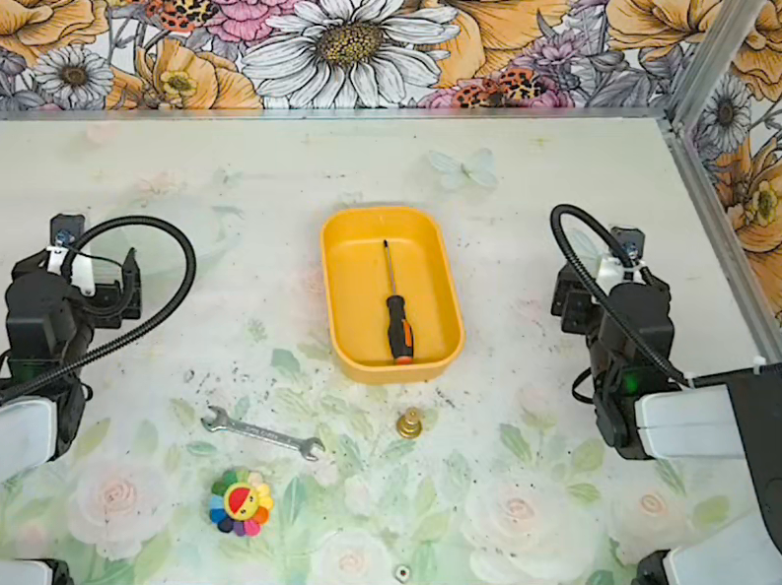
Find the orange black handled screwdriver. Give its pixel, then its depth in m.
(401, 340), 0.945 m
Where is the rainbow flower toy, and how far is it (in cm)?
(239, 496), 83.4 cm
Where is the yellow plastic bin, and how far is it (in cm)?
(423, 262), 105.6 cm
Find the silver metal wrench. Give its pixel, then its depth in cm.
(221, 422), 90.4 cm
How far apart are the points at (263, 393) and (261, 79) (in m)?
0.53
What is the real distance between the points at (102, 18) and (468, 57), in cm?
57.5
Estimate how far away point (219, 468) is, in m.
0.87
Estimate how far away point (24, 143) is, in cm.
120.0
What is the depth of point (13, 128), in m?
1.24
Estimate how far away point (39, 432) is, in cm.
63.9
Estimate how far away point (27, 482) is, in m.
0.86
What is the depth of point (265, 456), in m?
0.88
